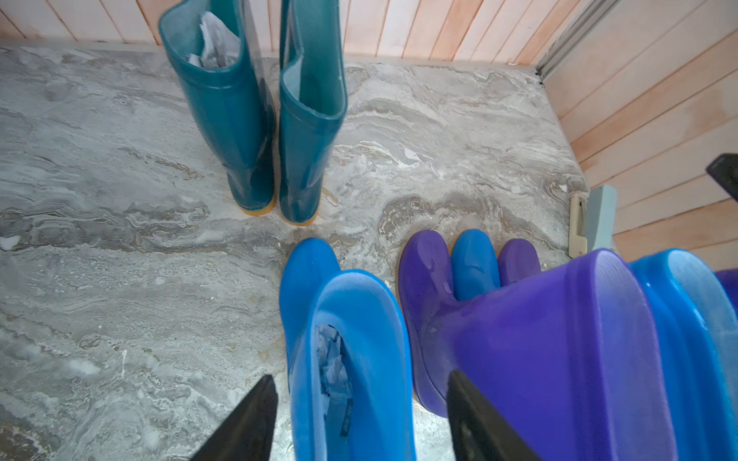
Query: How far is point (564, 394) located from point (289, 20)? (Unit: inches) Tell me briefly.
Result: Estimated: 10.9 inches.
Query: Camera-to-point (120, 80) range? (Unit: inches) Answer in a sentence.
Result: That's 16.3 inches.
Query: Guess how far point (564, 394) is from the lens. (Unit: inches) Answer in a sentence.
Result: I'd estimate 6.1 inches.
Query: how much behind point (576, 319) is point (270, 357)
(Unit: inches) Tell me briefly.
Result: Roughly 7.3 inches.
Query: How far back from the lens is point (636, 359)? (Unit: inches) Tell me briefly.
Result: Around 6.0 inches.
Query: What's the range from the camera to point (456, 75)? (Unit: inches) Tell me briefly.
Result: Approximately 23.1 inches.
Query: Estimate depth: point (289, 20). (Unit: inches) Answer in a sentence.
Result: Its depth is about 6.6 inches.
